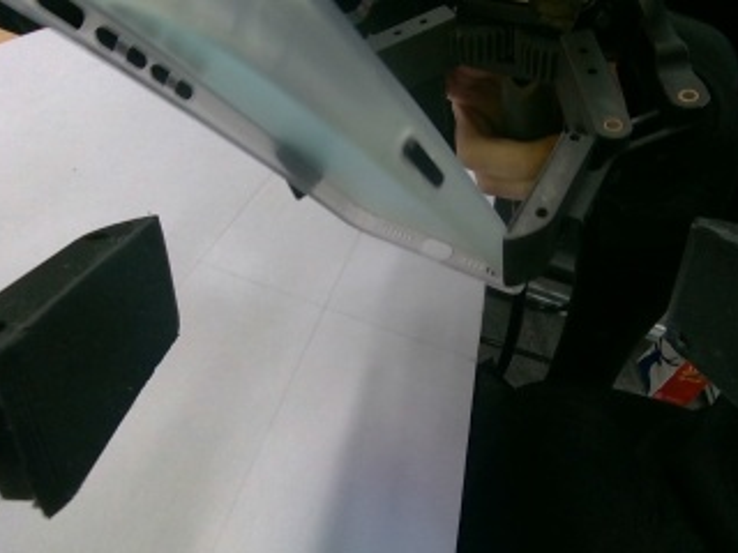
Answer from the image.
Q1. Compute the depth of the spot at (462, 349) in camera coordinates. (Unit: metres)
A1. 0.344m.

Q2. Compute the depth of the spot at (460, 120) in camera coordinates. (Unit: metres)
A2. 0.223m.

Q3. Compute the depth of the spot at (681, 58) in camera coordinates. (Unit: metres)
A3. 0.148m.

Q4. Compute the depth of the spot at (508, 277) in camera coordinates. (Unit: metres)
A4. 0.134m.

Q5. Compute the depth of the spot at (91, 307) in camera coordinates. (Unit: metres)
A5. 0.069m.

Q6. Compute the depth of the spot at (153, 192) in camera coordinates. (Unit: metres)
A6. 0.390m.

